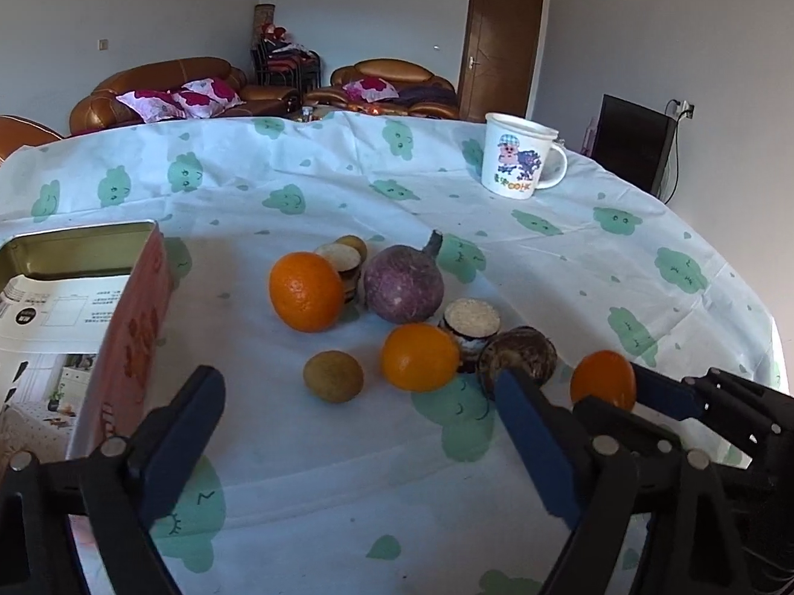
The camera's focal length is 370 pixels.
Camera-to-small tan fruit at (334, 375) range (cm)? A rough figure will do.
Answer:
17 centimetres
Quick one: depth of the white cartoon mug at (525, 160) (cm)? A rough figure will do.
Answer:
41 centimetres
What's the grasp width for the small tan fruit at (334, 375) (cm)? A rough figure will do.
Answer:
3 centimetres
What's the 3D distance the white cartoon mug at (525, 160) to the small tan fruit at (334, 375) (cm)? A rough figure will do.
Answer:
37 centimetres
